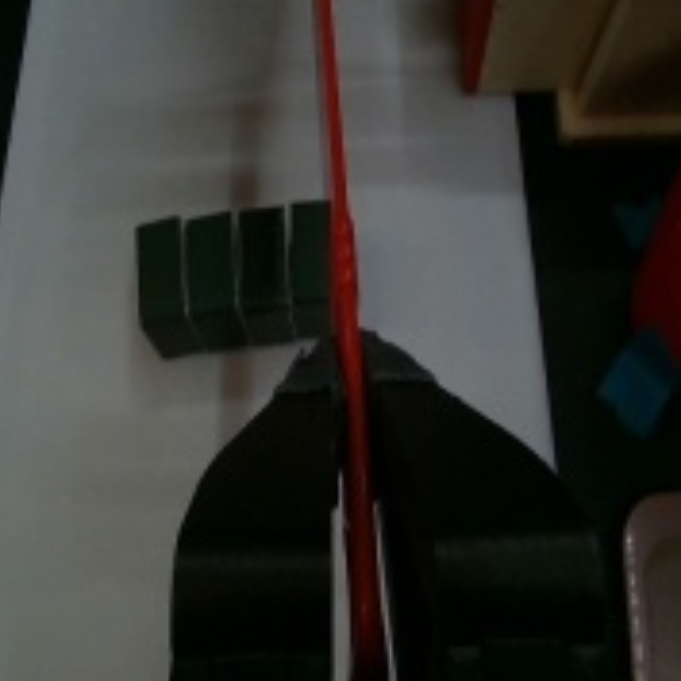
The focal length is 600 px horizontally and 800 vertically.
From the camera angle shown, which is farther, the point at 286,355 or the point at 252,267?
the point at 286,355

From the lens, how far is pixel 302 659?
72 millimetres

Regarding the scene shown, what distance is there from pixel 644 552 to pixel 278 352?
6.75 inches

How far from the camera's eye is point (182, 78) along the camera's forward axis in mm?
324

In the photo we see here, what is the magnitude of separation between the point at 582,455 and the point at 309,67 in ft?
0.666

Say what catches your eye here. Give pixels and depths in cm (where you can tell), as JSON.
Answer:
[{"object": "knife", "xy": [344, 252]}, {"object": "sushi", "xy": [232, 271], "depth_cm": 25.4}]

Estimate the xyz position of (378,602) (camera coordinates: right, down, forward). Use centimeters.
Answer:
(0.6, 3.2, 10.1)

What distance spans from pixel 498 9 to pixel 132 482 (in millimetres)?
230

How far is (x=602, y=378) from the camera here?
0.941 feet

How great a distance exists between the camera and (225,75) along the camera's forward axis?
0.325 meters

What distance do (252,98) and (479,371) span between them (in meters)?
0.161

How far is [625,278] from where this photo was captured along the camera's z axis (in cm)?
29.9

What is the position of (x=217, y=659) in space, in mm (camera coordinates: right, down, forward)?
(-15, 28, 71)

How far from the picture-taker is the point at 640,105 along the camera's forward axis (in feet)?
0.972

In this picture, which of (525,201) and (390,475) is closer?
(390,475)

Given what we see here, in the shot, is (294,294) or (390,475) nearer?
(390,475)

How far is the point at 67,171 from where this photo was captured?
0.309 m

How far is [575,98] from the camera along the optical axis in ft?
1.006
